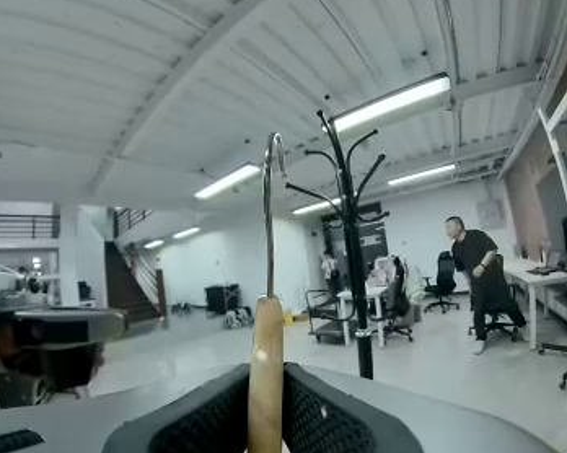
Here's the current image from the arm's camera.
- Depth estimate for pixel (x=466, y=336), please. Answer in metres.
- 2.680 m.
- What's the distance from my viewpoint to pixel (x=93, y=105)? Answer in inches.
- 72.8 in.
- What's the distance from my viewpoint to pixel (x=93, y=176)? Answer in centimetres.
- 316.0 cm.
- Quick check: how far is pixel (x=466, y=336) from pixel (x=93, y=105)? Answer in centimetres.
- 502.8 cm.
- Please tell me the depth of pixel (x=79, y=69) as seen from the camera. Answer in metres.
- 1.407 m.
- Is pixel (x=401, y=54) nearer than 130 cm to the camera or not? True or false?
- False.
